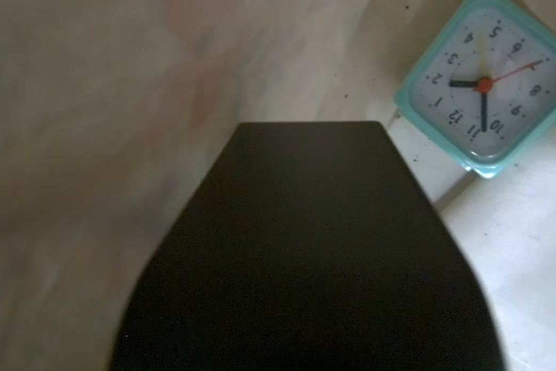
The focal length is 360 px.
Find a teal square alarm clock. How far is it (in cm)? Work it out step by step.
Pixel: (495, 80)
Edges: (433, 42), (546, 128)
Size in pixels = sqrt((546 - 433)^2 + (128 - 42)^2) = 142 px
Actual size: about 7.7 cm
Depth = focal length * actual size / size in pixels = 360 * 7.7 / 142 = 19.5 cm
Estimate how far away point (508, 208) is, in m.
0.192
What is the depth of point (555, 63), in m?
0.177
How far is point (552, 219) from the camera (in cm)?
18.0
